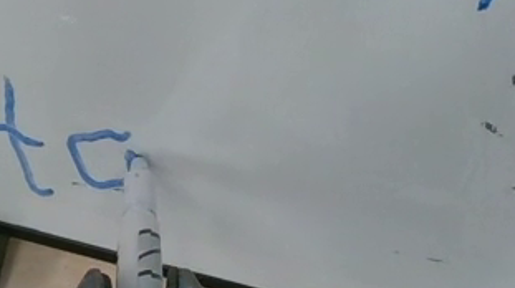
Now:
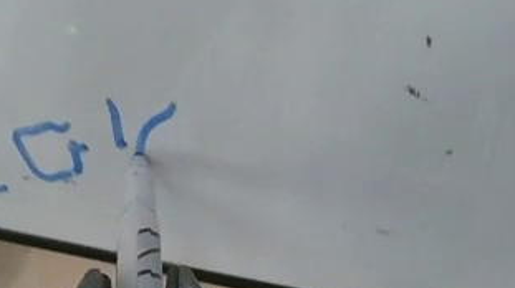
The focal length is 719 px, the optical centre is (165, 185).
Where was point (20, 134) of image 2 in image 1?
[76, 140]
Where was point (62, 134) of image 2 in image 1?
[120, 143]
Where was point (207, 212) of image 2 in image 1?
[259, 229]
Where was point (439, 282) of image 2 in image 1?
out of view
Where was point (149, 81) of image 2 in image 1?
[221, 97]
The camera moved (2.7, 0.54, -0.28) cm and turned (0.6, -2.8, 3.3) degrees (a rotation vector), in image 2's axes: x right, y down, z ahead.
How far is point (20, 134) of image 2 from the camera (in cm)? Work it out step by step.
Match in image 1: (76, 140)
Lens distortion: small
Corrected for the turn = (76, 140) rotated by (-0.6, 2.8, -3.3) degrees = (109, 152)
Parallax in x = 109 - 20 = 89 px
Pixels from centre = 109 - 165 = -56 px
Depth = (focal length * move right - pixels from centre * move ahead) / parallax = (719 * 2.7 - (-56) * (-0.28)) / 89 = (1941.3 - 15.68) / 89 = 1925.62 / 89 = 21.6 cm
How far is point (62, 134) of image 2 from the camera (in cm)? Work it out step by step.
Match in image 1: (120, 143)
Lens distortion: small
Corrected for the turn = (120, 143) rotated by (-0.6, 2.8, -3.3) degrees = (153, 152)
Parallax in x = 153 - 62 = 91 px
Pixels from centre = 153 - 165 = -12 px
Depth = (focal length * move right - pixels from centre * move ahead) / parallax = (719 * 2.7 - (-12) * (-0.28)) / 91 = (1941.3 - 3.36) / 91 = 1937.94 / 91 = 21.3 cm
